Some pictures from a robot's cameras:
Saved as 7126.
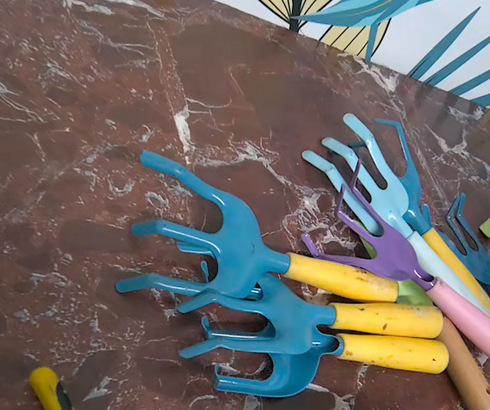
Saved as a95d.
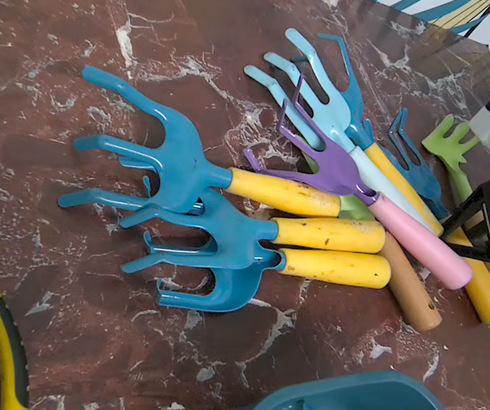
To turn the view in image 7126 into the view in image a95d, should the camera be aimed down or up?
down

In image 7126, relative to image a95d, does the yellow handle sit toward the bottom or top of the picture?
bottom

